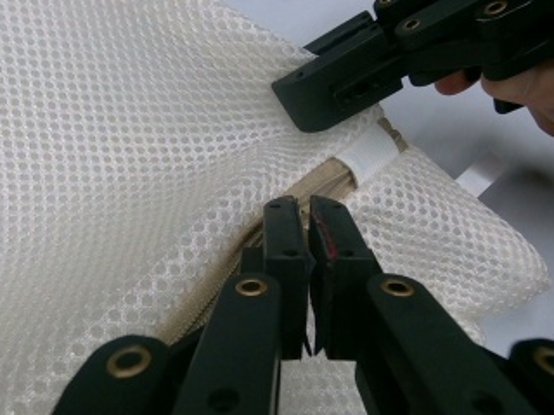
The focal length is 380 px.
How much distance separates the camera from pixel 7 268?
106mm

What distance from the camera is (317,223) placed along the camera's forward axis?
0.090 m

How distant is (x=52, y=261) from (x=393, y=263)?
10.8 centimetres

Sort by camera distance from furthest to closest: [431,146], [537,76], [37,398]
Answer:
1. [431,146]
2. [537,76]
3. [37,398]

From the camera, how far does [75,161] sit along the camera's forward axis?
13.6 cm

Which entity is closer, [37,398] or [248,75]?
[37,398]

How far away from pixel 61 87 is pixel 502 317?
0.652ft

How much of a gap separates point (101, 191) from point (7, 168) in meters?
0.029

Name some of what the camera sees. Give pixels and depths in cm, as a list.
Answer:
- tan zipper (322, 184): 13.1 cm

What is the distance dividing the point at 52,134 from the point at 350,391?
0.444 feet

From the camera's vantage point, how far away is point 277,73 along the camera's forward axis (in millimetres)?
137

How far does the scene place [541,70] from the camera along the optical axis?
0.120 meters

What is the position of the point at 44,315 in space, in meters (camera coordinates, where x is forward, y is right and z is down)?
(0.095, -0.060, 0.028)

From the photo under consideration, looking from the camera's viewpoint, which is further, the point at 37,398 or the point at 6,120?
the point at 6,120

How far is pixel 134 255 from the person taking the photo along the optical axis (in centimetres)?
10.9

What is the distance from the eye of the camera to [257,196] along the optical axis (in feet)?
0.380

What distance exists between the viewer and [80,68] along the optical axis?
143 mm

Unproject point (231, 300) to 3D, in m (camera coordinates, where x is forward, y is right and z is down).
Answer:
(0.067, -0.008, 0.017)
